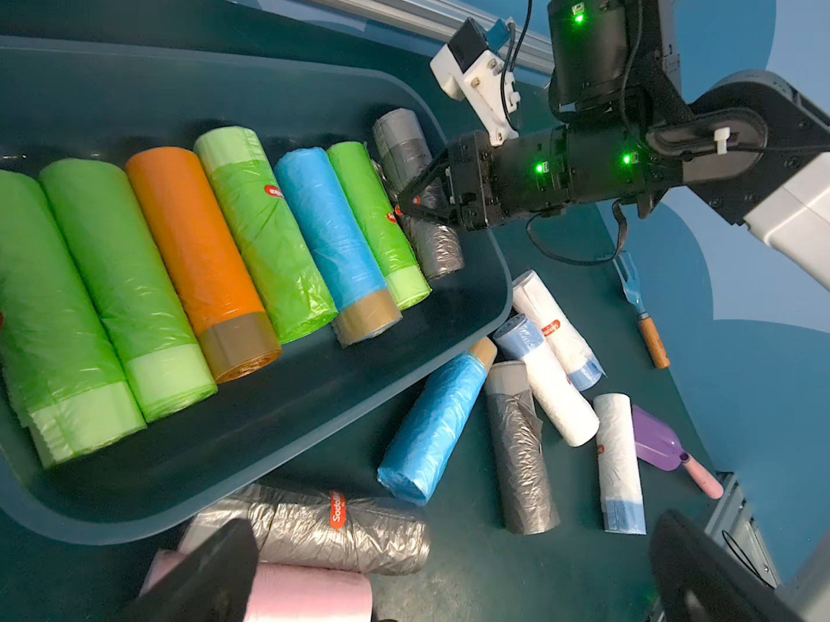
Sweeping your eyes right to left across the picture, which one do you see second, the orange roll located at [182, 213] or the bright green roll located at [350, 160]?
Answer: the orange roll
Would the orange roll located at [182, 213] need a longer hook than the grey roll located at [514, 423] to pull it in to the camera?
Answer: no
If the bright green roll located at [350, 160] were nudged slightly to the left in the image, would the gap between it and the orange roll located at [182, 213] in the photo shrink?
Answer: yes
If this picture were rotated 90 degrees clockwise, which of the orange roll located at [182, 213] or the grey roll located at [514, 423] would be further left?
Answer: the grey roll
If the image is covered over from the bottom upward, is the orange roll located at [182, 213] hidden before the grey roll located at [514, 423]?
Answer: no
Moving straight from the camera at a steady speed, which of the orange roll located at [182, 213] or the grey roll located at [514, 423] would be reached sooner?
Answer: the orange roll
